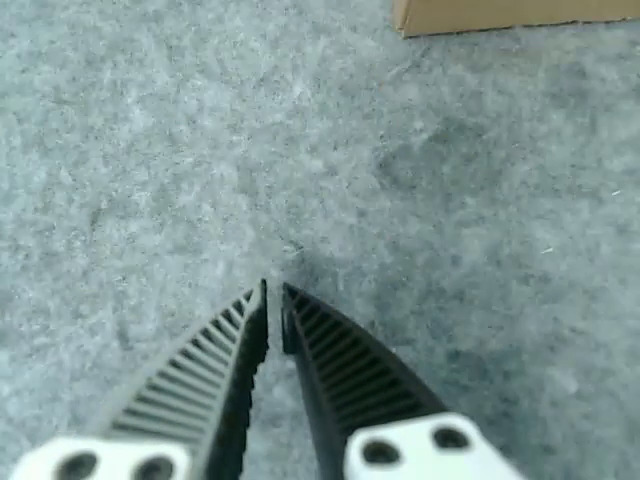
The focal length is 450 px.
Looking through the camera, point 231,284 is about 177 mm away.
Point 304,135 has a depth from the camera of 190 mm.
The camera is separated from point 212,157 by 189 mm.
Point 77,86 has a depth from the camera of 200 mm.
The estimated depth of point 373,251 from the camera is 177 mm.
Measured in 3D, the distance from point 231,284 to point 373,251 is 57 mm.
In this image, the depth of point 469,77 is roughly 192 mm.
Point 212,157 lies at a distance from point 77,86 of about 71 mm.
